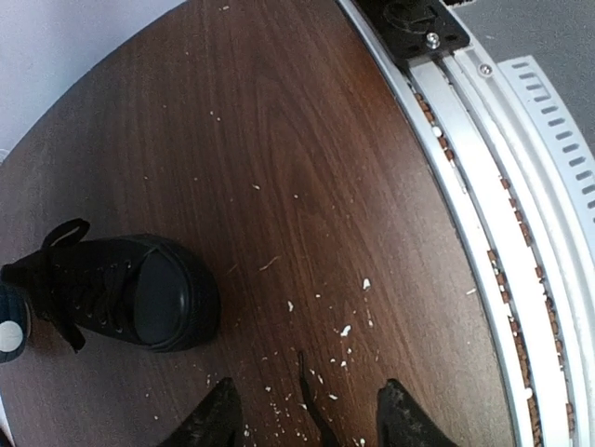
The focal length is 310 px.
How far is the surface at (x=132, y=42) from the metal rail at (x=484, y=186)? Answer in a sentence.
The Euclidean distance from the surface at (x=132, y=42) to the metal rail at (x=484, y=186) measures 43.5 cm.

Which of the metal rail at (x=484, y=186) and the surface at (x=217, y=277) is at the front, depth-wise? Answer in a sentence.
Of the metal rail at (x=484, y=186) and the surface at (x=217, y=277), nearest the camera position is the metal rail at (x=484, y=186).

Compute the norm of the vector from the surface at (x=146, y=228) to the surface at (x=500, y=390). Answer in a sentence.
The surface at (x=146, y=228) and the surface at (x=500, y=390) sit about 30.6 cm from each other.

